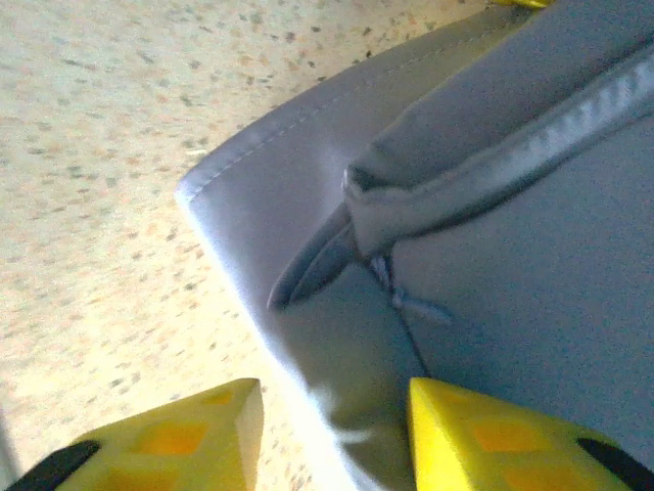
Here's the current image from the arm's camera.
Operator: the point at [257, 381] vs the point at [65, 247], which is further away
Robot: the point at [65, 247]
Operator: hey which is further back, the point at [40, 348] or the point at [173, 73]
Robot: the point at [40, 348]
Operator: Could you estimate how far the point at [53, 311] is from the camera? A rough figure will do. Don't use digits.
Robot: sixteen centimetres
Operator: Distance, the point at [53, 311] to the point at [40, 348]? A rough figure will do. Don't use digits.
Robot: two centimetres
